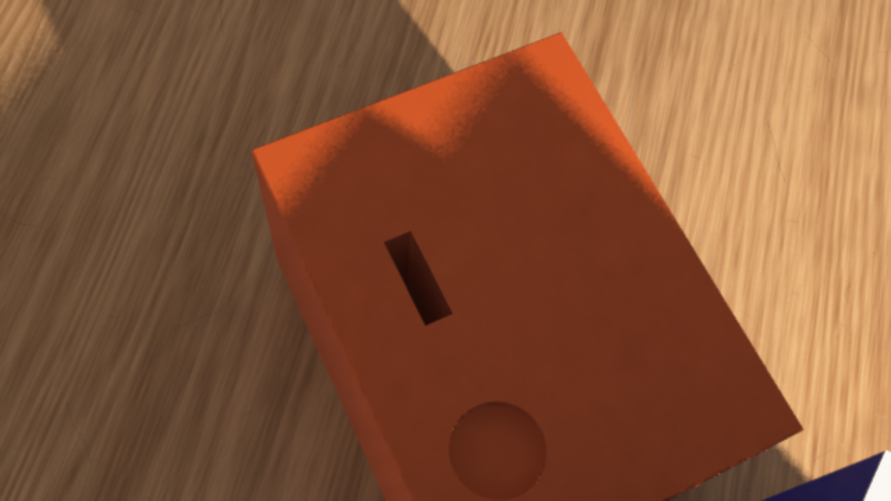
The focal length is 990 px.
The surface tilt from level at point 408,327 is 0 deg.
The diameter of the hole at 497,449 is 21mm.
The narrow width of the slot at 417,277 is 7mm.
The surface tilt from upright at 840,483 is 0 deg.
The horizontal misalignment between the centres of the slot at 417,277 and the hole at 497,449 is 43mm.
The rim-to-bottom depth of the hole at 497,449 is 4mm.
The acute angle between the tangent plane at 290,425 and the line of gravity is 90 deg.
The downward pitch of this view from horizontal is 67 deg.
